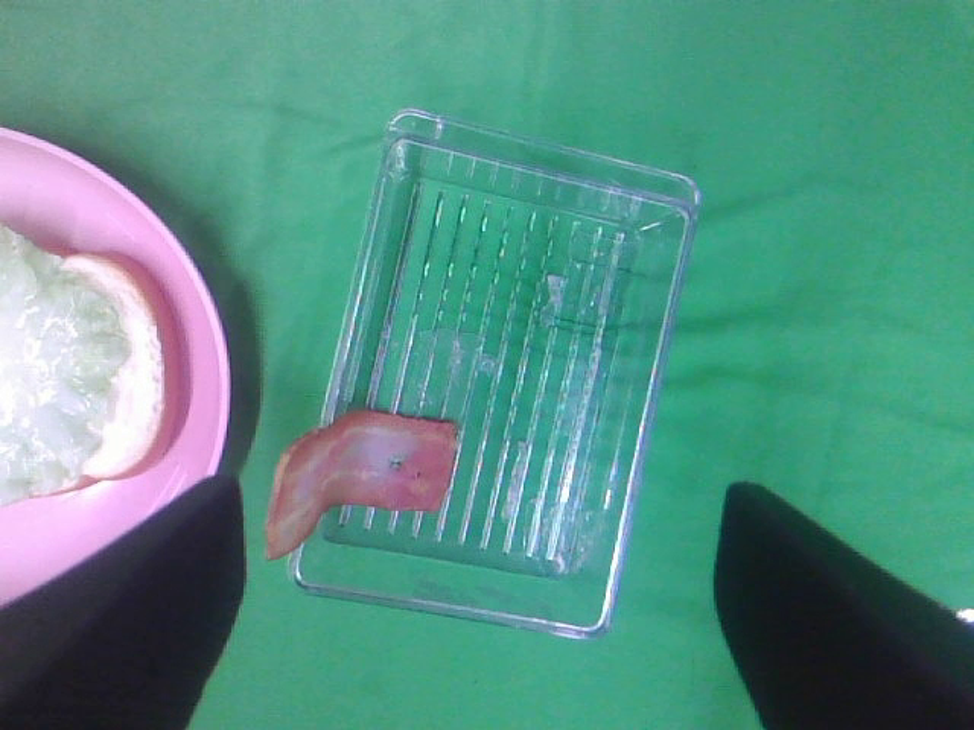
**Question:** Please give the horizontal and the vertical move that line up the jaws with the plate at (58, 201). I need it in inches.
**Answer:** left by 6.6; up by 0.5

